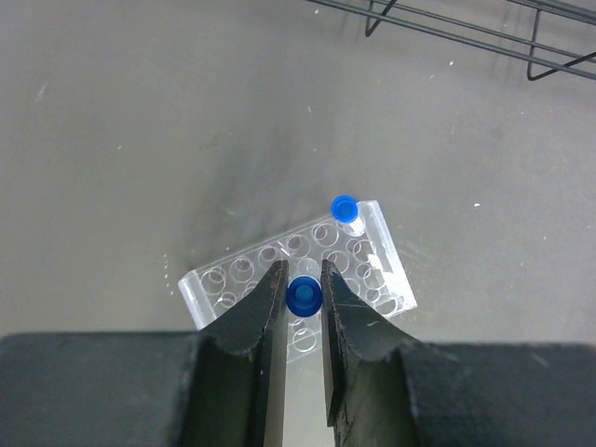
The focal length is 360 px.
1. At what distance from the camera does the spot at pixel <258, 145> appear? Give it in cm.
25.2 centimetres
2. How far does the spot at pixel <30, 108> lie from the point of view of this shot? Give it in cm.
23.4 centimetres
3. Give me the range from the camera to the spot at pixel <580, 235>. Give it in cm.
28.5 centimetres
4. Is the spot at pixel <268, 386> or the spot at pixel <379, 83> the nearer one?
The spot at pixel <268, 386>
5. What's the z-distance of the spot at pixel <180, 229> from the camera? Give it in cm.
24.9 centimetres
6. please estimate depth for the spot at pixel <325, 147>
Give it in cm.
25.8 centimetres
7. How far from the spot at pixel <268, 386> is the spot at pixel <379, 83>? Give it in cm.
24.2 centimetres
